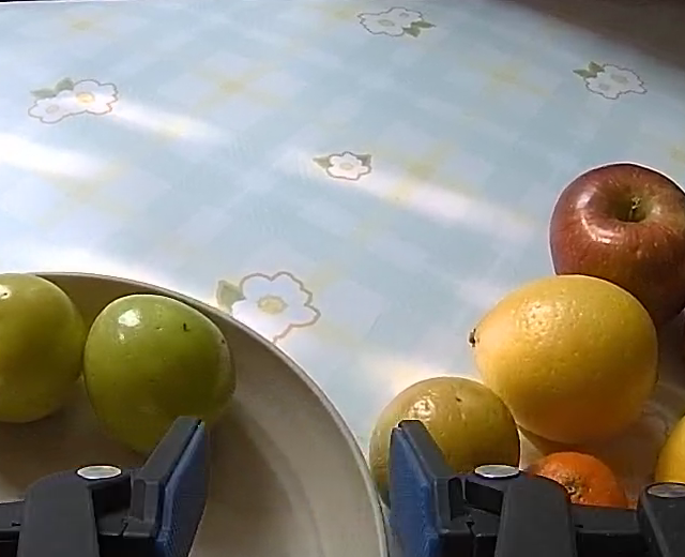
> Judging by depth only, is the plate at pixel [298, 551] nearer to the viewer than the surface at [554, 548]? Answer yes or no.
No.
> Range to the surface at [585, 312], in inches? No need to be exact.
10 in.
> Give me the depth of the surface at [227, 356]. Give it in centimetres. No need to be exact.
24 cm.
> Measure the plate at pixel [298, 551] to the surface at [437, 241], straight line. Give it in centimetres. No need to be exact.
16 cm.
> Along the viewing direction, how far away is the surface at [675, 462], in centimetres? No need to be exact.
23 cm.
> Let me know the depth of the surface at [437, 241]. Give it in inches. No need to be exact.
13 in.
